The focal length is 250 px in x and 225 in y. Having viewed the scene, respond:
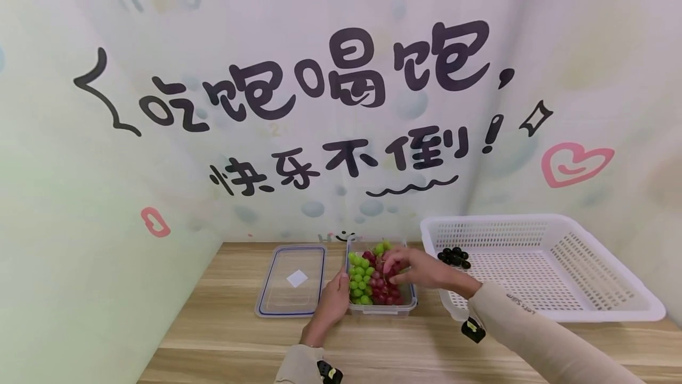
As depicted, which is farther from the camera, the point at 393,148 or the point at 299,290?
the point at 299,290

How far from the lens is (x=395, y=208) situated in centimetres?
62.5

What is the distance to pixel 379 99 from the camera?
445 mm

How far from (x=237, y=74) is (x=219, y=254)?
547 millimetres

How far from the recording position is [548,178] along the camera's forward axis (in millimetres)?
560

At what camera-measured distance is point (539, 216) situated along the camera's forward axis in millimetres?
599

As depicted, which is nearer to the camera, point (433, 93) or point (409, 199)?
point (433, 93)

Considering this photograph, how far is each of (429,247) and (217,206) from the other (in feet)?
1.722

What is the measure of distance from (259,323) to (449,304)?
388 mm

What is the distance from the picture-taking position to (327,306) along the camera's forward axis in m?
0.462

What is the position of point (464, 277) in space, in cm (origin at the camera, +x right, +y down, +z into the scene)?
(19.2, 14.8, 40.0)

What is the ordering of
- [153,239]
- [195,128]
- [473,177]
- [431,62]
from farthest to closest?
1. [153,239]
2. [473,177]
3. [195,128]
4. [431,62]

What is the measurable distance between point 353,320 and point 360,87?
50.4cm

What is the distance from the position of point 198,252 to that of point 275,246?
197mm

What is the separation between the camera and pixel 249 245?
76.0 centimetres

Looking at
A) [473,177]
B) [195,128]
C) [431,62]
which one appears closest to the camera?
[431,62]

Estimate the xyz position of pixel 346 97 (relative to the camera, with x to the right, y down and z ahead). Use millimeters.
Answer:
(8, -184, 450)

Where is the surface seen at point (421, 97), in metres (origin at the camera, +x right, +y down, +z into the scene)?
(0.136, -0.179, 0.437)

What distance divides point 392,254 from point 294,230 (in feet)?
1.015

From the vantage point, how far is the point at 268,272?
64.7cm

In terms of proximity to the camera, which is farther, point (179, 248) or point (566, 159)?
point (179, 248)

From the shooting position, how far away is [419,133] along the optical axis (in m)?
0.481

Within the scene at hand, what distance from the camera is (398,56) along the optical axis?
0.398 meters
